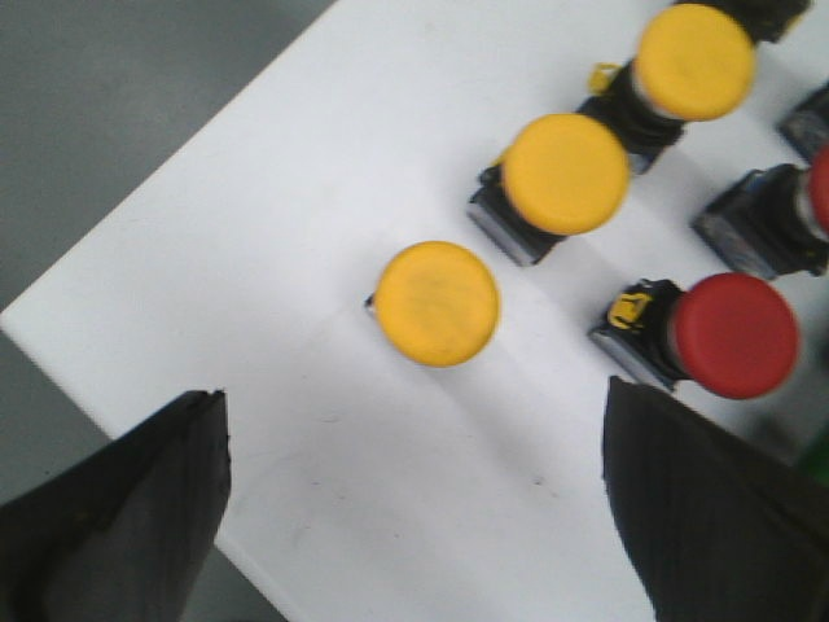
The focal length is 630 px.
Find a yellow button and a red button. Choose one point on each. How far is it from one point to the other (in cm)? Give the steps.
Yellow button: pixel (435, 297), depth ≈ 18.8 cm
Red button: pixel (735, 327), depth ≈ 19.2 cm
Difference across the image ≈ 9.1 cm
Depth difference = 19.2 − 18.8 = 0.4 cm
Distance = √(difference across the image² + depth difference²) = √(9.1² + 0.4²) = 9.1 cm
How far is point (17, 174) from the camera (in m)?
1.012
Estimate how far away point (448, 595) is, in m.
0.251
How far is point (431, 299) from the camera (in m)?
0.188
